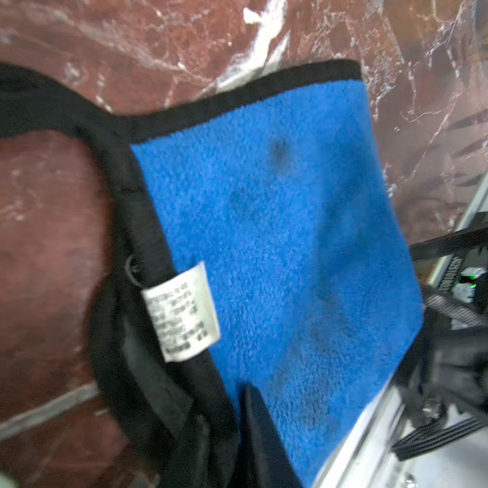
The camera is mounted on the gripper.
To reach the white label, the hand has to go left.
The estimated depth of the white label from the camera is 8cm.
In the camera picture, the vertical way to aim at the white label is up.
